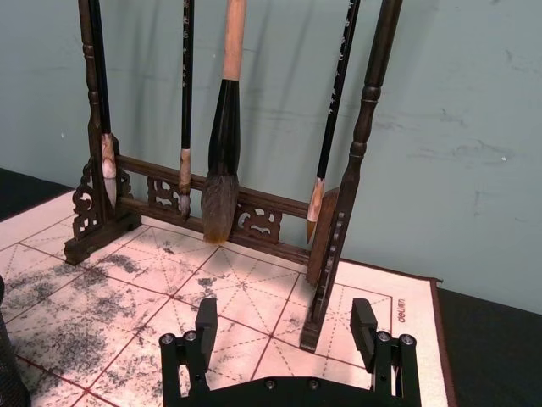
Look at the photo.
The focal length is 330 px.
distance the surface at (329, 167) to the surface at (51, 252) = 31.6 cm
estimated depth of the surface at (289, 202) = 28.7 cm
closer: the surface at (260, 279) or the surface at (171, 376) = The surface at (171, 376)
